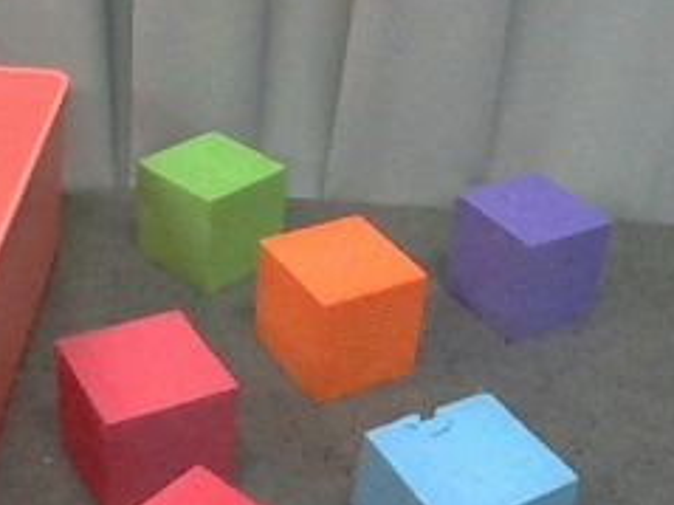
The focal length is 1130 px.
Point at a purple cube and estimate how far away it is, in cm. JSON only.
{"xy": [528, 244], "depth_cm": 57.4}
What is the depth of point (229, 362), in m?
0.579
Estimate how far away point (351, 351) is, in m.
0.545
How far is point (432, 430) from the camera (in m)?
0.451
